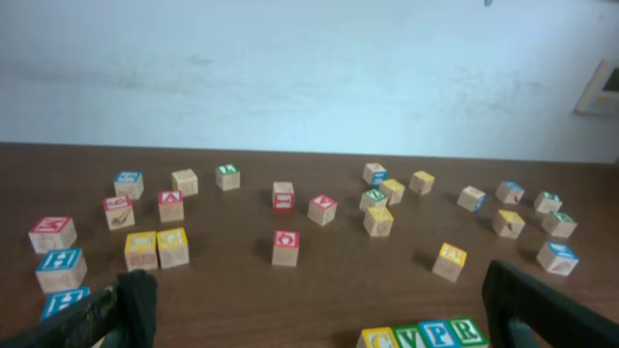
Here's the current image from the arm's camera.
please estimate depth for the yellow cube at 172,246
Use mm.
about 355mm
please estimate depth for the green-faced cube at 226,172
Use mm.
about 514mm
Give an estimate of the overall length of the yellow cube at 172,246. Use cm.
about 4cm
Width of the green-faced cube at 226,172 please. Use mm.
about 39mm
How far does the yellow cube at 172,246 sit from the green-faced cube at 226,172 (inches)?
about 7in
